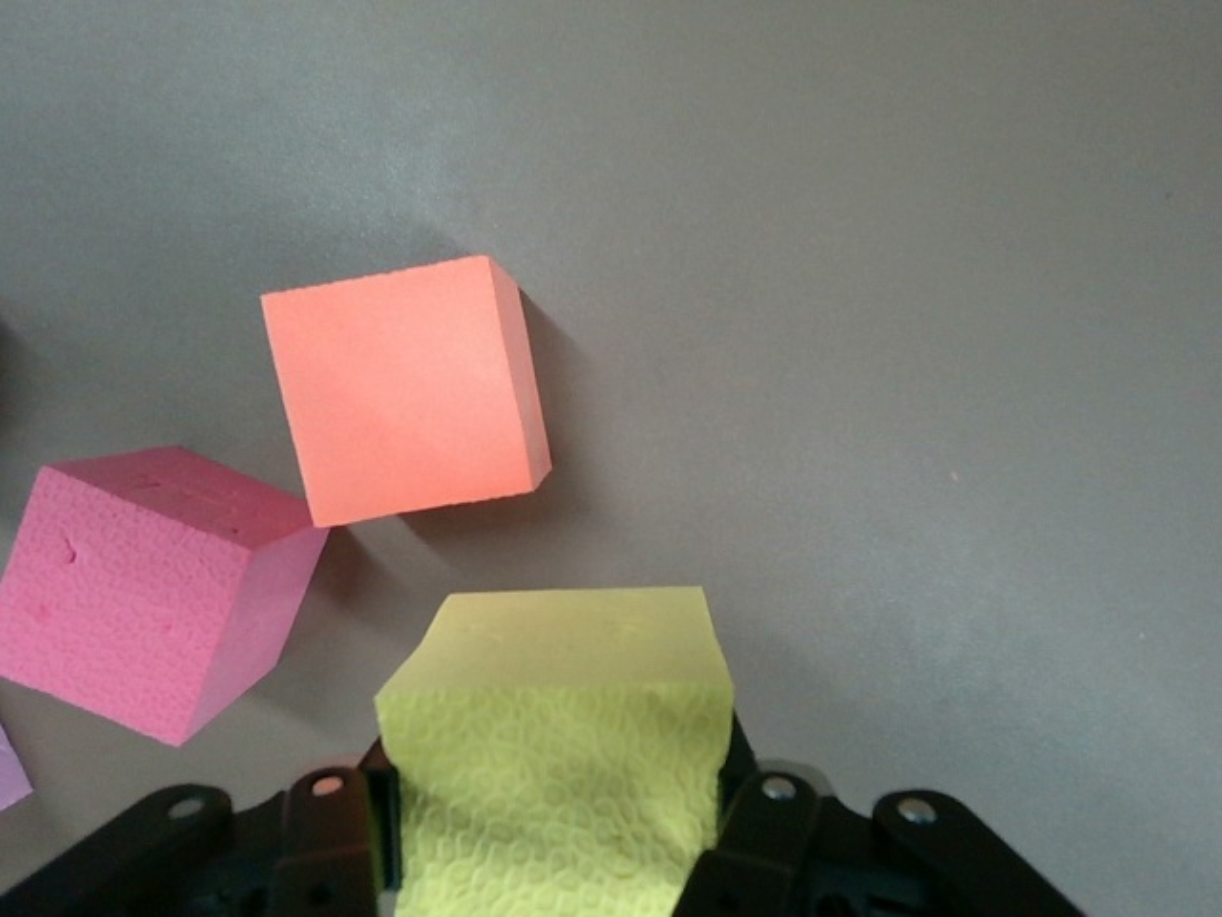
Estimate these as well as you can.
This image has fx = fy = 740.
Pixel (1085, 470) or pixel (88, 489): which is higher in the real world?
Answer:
Pixel (88, 489).
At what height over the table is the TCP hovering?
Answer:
3.7 inches.
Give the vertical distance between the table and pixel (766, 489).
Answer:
0.0 inches.
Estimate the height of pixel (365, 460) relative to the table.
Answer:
2.3 inches.
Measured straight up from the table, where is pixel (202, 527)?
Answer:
2.2 inches.
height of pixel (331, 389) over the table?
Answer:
2.3 inches.
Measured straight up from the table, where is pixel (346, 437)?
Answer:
2.3 inches.
